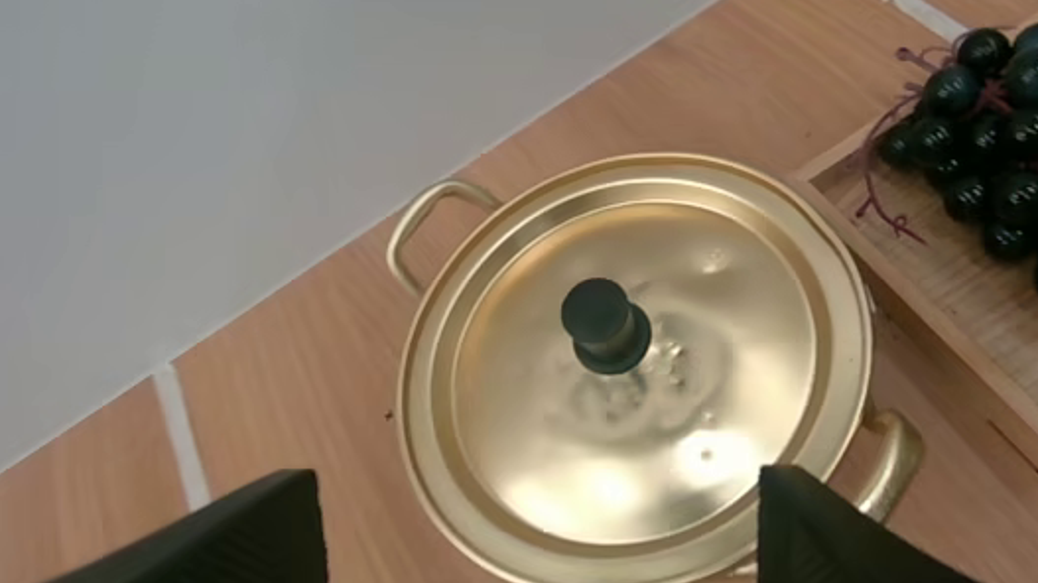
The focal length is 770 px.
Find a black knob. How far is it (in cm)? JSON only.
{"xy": [609, 329], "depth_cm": 24.5}
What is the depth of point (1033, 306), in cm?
30.1
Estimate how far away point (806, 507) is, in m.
0.095
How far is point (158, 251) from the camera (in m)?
0.379
